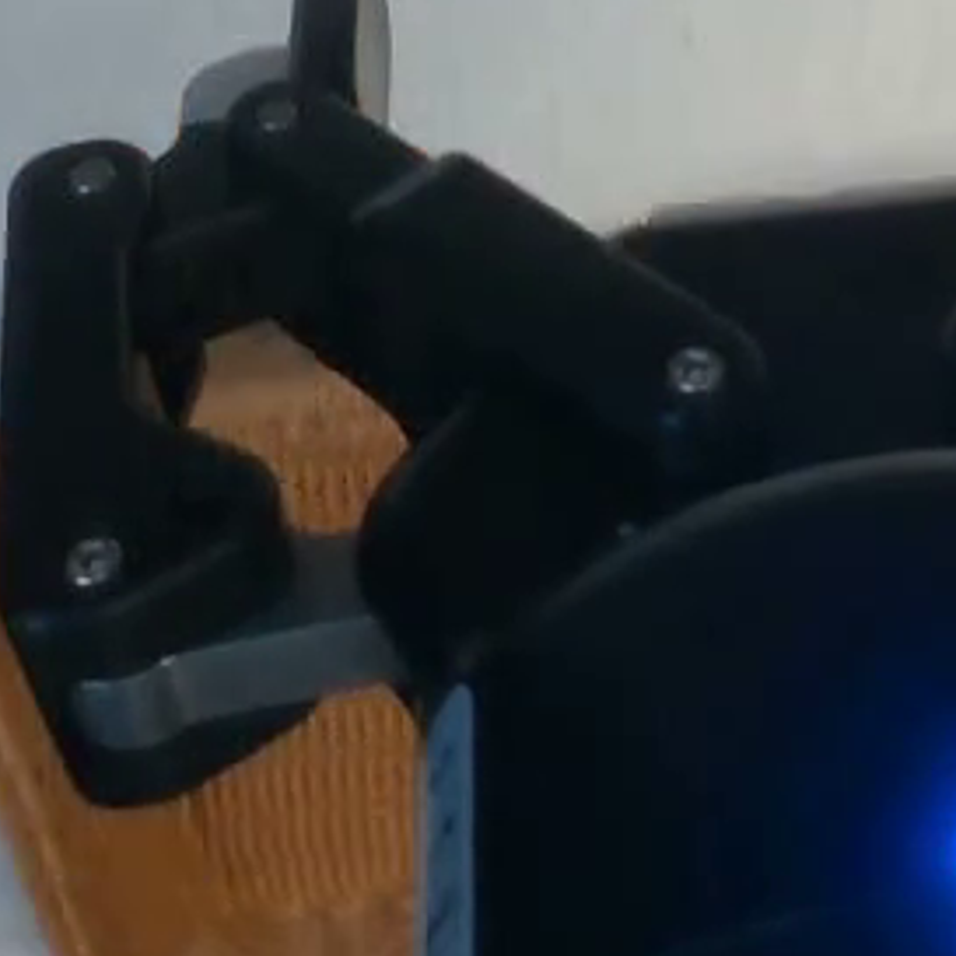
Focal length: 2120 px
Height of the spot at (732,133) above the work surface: 0 mm
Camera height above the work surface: 404 mm
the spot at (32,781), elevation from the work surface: 59 mm
